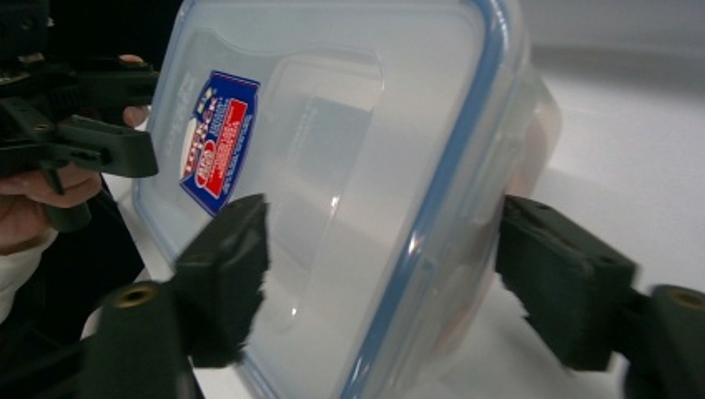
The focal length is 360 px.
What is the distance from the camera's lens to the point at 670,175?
0.12m

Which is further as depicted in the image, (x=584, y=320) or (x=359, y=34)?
(x=359, y=34)

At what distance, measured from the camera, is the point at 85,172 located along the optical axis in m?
0.23

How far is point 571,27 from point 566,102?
0.136ft

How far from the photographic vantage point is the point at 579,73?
157 mm

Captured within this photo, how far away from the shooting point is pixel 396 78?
0.10 m

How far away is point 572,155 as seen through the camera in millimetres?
145

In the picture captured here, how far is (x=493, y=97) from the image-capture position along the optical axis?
77mm

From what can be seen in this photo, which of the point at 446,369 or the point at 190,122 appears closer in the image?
the point at 446,369

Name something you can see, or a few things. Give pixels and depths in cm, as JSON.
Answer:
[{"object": "container", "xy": [358, 125], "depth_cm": 10.5}]

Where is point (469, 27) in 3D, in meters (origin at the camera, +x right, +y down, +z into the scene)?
(0.029, -0.042, 0.087)

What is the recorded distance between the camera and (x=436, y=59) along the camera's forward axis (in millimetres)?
90

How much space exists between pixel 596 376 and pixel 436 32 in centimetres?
9.9

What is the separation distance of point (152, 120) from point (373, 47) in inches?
6.33

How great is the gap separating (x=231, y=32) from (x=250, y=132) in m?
0.06

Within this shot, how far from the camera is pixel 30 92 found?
0.642 feet

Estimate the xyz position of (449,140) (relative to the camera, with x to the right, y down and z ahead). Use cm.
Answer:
(2.2, -1.3, 7.9)

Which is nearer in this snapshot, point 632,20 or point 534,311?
point 534,311
